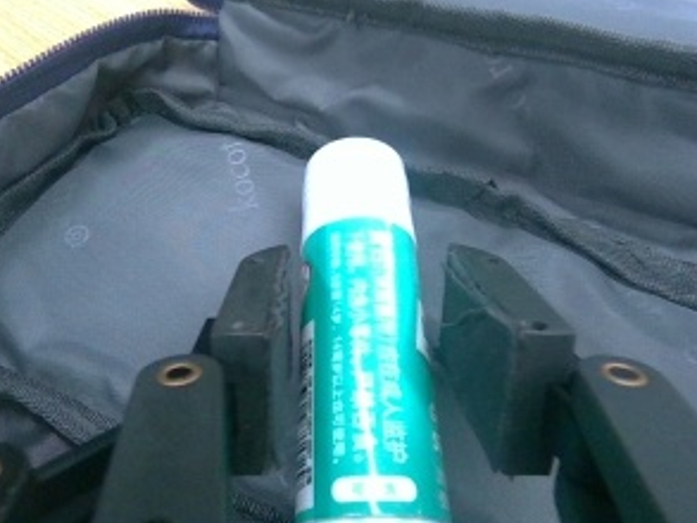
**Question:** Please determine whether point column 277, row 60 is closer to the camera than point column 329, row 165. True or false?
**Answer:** false

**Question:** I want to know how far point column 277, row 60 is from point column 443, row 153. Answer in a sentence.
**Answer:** Between point column 277, row 60 and point column 443, row 153, the distance is 5.6 centimeters.

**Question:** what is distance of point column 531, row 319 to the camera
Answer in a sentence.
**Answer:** In this image, the depth of point column 531, row 319 is roughly 7.2 centimeters.

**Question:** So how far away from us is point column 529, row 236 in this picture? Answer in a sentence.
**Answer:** The picture puts point column 529, row 236 at a depth of 13.4 centimeters.

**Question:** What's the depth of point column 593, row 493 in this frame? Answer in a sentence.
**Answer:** Point column 593, row 493 sits 6.4 centimeters from the camera.

